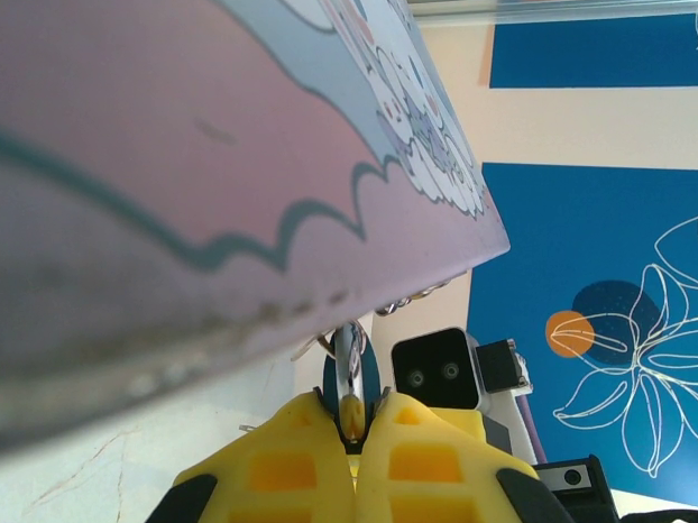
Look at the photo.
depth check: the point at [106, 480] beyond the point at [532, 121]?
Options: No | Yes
No
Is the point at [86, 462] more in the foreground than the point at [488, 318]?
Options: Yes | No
Yes
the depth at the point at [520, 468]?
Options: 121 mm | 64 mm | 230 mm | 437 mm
64 mm
